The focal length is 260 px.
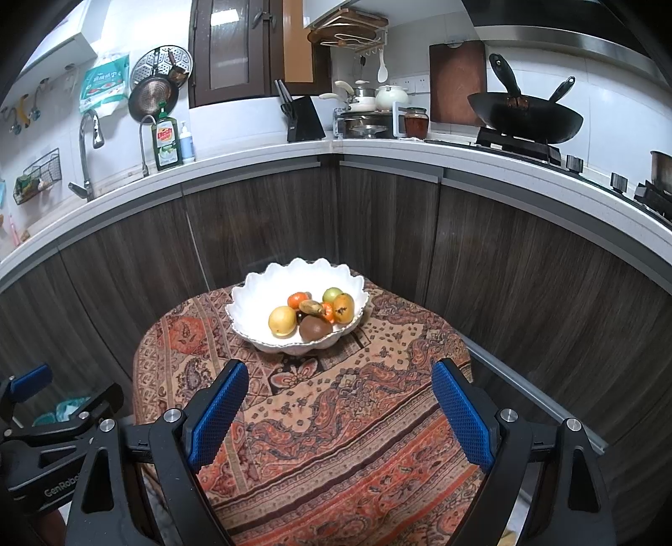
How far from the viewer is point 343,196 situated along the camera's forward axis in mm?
738

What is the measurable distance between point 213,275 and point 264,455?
20.89 inches

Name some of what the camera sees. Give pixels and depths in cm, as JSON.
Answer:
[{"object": "yellow fruit", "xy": [282, 320], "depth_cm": 46.9}, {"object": "white bowl", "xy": [251, 294], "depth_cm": 55.9}, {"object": "cloth", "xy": [336, 440], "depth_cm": 31.9}]

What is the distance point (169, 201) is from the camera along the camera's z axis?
0.52 metres

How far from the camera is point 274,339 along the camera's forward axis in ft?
1.59

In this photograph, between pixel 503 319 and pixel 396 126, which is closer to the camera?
pixel 503 319

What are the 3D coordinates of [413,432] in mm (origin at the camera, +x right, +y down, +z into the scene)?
(105, 206, 320)

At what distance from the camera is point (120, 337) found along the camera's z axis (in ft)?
1.83

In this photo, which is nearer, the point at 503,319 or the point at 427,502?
the point at 427,502

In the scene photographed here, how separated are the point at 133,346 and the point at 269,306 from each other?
0.50m

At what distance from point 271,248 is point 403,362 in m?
0.51

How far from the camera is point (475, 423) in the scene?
0.219 ft

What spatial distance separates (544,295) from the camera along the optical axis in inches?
13.33

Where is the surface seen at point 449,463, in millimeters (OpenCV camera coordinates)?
(144, 228, 260)

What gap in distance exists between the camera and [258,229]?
27.41 inches

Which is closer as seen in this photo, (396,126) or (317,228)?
(317,228)

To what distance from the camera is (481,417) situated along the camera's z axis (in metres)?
0.07

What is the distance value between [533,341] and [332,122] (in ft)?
4.21
